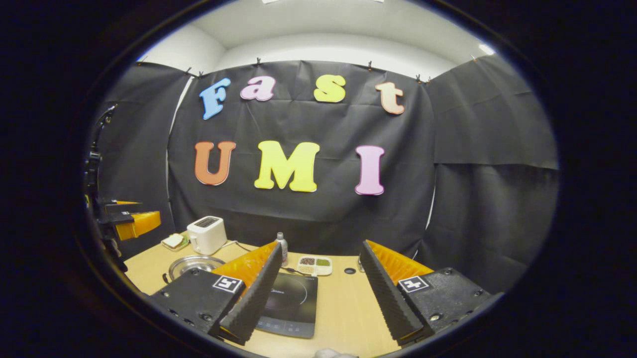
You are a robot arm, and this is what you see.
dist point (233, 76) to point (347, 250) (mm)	1717
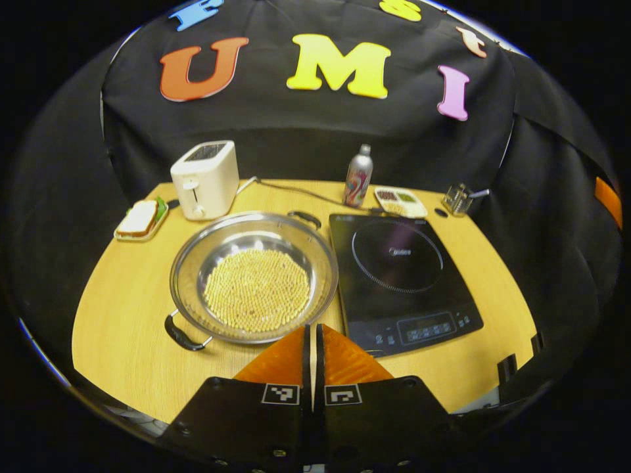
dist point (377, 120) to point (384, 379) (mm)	781
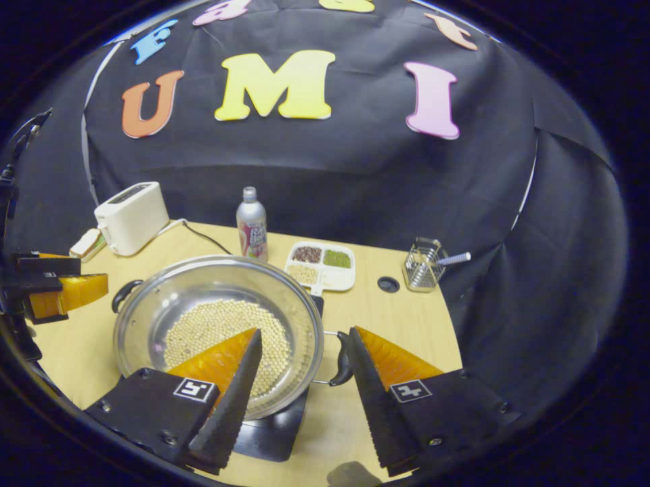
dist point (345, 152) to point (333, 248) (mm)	307
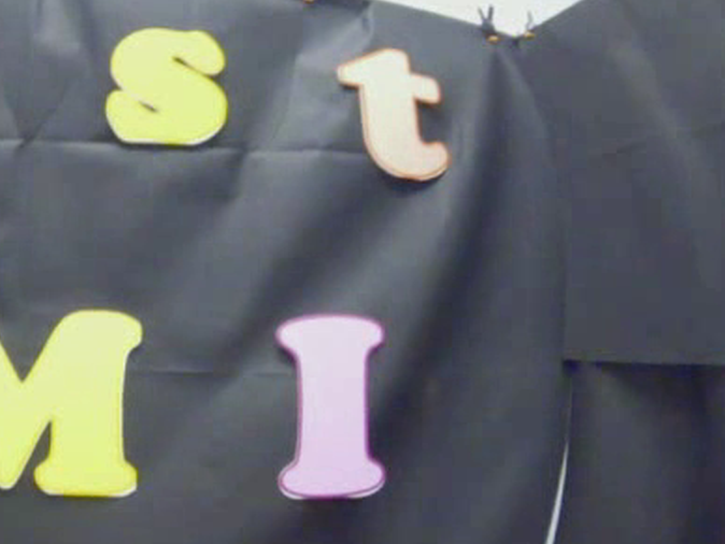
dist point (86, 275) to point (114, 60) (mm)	469
